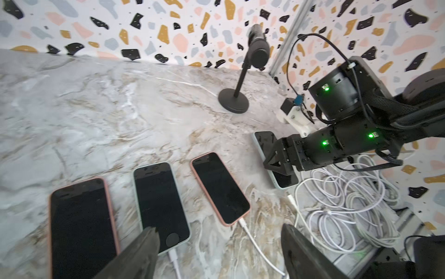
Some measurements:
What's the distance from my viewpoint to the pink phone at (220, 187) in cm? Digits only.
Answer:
32.7
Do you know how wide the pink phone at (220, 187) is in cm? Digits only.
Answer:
7.0
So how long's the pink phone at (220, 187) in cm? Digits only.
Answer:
14.7
